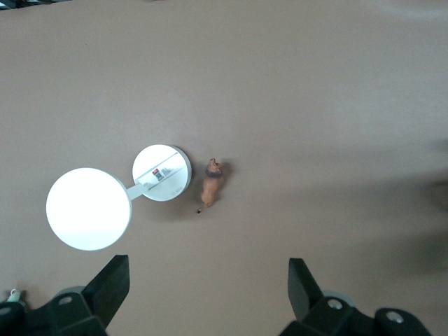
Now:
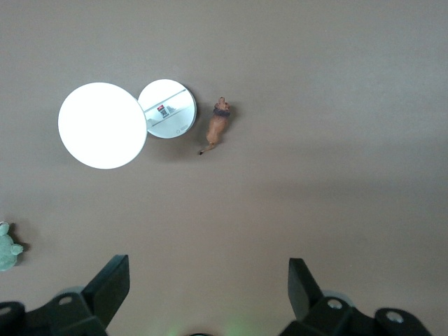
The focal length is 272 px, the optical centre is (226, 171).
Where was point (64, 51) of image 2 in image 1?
[66, 125]
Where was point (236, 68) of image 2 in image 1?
[226, 126]
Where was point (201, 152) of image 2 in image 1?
[199, 211]
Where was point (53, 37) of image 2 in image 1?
[56, 114]
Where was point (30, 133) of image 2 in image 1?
[38, 203]
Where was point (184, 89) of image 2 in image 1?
[176, 153]
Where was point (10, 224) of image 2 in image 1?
[22, 291]
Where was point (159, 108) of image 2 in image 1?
[154, 172]
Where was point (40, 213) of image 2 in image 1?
[49, 279]
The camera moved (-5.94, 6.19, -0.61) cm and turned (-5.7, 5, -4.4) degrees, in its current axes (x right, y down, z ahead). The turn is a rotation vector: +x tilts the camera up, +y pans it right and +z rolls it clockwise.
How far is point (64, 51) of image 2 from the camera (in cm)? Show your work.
Same point in image 1: (66, 125)
Lens distortion: small
With the camera's turn undone = (66, 125) rotated by (5.7, -5, 4.4) degrees = (33, 79)
Disparity in x = 33 - 64 = -31 px
Pixels from centre = 33 - 226 = -193 px
Depth = (focal length * move right - pixels from centre * move ahead) / disparity = (272 * (-5.94) - (-193) * (-0.61)) / (-31) = (-1615.68 - 117.73) / (-31) = -1733.41 / (-31) = 55.9 cm
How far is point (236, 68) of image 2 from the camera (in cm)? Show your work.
Same point in image 1: (226, 126)
Lens distortion: small
With the camera's turn undone = (226, 126) rotated by (5.7, -5, 4.4) degrees = (207, 97)
Disparity in x = 207 - 236 = -29 px
Pixels from centre = 207 - 226 = -19 px
Depth = (focal length * move right - pixels from centre * move ahead) / disparity = (272 * (-5.94) - (-19) * (-0.61)) / (-29) = (-1615.68 - 11.59) / (-29) = -1627.27 / (-29) = 56.1 cm
